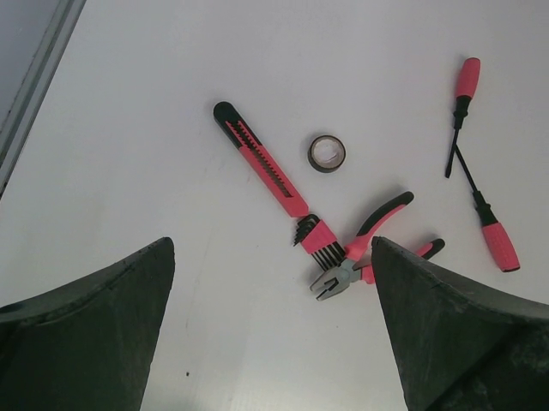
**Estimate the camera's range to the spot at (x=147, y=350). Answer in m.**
I'd estimate 0.118 m.

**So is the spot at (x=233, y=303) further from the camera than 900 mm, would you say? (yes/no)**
No.

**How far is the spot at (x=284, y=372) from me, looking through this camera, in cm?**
It's about 33.6 cm away.

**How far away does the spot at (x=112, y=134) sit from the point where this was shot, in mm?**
Roughly 371 mm from the viewpoint.

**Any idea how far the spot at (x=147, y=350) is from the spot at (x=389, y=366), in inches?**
~12.0 in

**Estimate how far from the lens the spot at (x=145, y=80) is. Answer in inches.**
Roughly 15.3 in.

